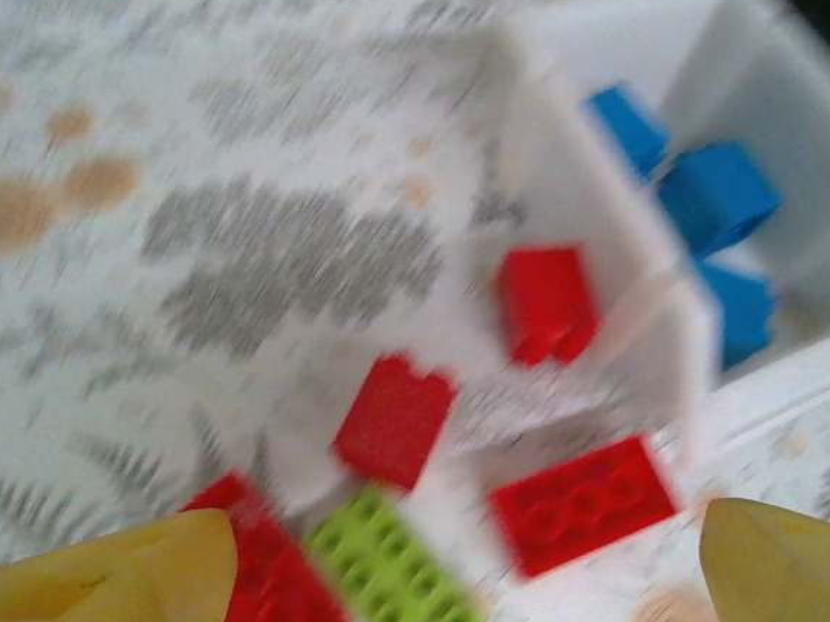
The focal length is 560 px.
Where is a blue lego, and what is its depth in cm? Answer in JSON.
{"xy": [716, 195], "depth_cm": 24.6}
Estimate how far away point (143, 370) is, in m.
0.221
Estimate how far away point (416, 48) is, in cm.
31.1
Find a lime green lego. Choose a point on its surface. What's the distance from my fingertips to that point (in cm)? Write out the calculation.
Where the fingertips would meet: pixel (467, 532), depth ≈ 9.4 cm
Lime green lego: pixel (415, 606), depth ≈ 18.8 cm
Forward = object depth − fingertip depth = 18.8 − 9.4 = 9.4 cm
Right of the fingertips ≈ -1.6 cm
Down from the fingertips ≈ 6.0 cm
Total distance = √(forward² + right² + down²) = √(9.4² + (-1.6)² + 6.0²) = 11.3 cm
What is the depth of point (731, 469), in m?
0.232
